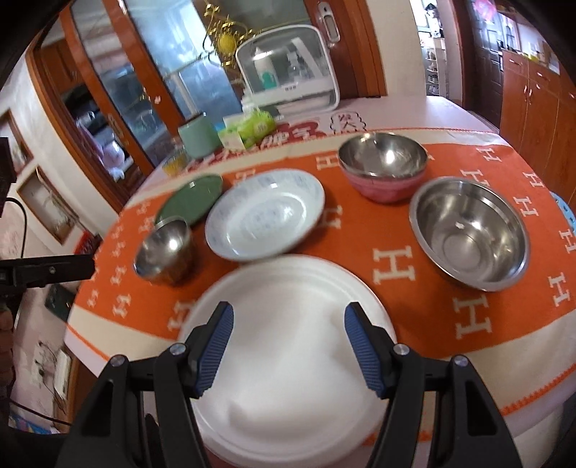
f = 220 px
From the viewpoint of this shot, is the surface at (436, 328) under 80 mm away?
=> No
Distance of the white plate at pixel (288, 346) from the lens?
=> About 197 mm
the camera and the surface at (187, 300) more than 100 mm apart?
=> Yes
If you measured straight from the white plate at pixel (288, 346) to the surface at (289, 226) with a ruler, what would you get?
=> About 156 mm
